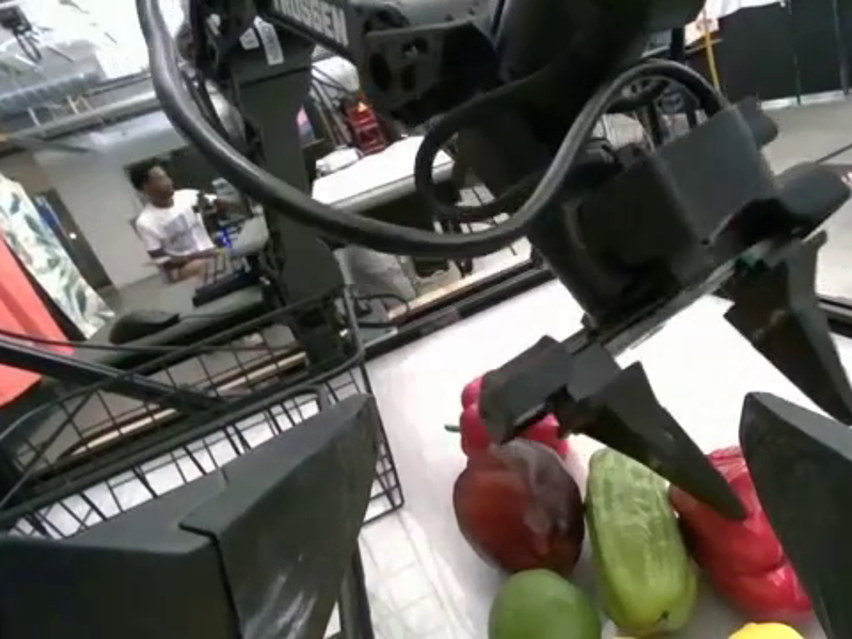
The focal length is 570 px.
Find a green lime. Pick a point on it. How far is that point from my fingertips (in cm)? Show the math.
Where the fingertips would meet: pixel (562, 422), depth ≈ 10.9 cm
Green lime: pixel (542, 609), depth ≈ 24.6 cm
Forward = object depth − fingertip depth = 24.6 − 10.9 = 13.7 cm
Right of the fingertips ≈ 0.5 cm
Down from the fingertips ≈ 10.5 cm
Distance = √(forward² + right² + down²) = √(13.7² + 0.5² + 10.5²) = 17.3 cm
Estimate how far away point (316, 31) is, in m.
0.354
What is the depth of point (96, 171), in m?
4.456
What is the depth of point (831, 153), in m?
4.091
